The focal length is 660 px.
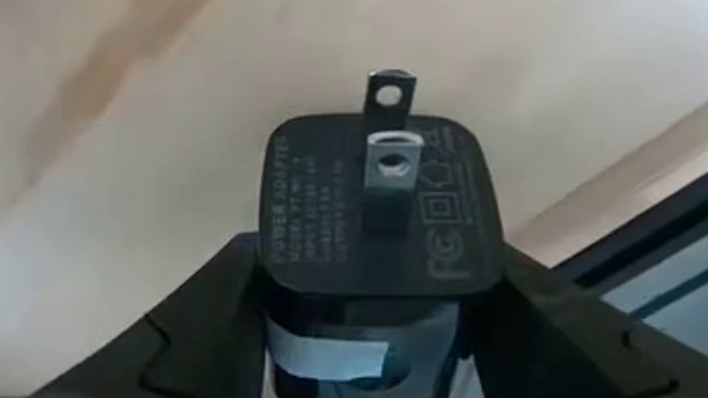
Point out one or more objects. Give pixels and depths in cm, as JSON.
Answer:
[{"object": "black plug adapter", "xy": [380, 209], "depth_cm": 8.9}]

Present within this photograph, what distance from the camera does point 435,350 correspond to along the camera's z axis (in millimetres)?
92

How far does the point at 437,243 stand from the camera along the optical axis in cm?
9.0

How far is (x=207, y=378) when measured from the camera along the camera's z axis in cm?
6.3

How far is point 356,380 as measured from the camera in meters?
0.095

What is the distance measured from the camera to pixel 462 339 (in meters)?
0.093

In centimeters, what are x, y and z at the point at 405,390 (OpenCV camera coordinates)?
(0.7, 2.7, 9.8)

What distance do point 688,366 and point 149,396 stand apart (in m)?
0.051

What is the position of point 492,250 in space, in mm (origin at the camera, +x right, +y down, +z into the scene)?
(18, 7, 90)

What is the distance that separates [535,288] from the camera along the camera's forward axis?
8.6 cm

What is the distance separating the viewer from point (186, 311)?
76 millimetres

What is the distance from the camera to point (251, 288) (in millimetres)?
87

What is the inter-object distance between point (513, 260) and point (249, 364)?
0.040m
